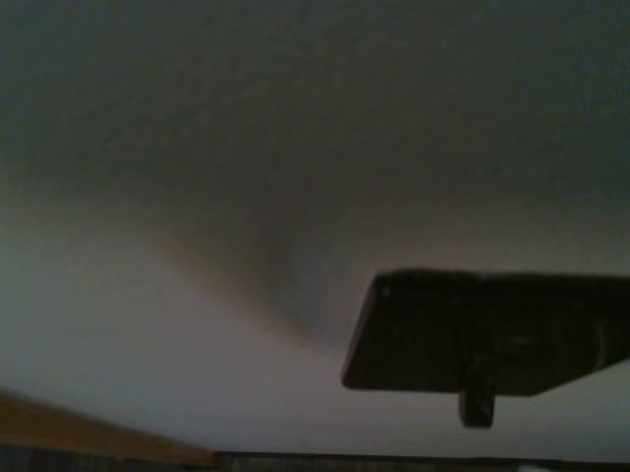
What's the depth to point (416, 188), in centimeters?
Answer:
8.8 centimeters.
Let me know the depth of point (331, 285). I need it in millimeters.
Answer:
132 millimeters.
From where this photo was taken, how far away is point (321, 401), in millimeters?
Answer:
327 millimeters.
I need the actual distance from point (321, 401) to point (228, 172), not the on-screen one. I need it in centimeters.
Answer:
26.2 centimeters.
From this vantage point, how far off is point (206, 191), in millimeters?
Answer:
91 millimeters.
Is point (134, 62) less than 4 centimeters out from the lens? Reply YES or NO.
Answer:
NO.
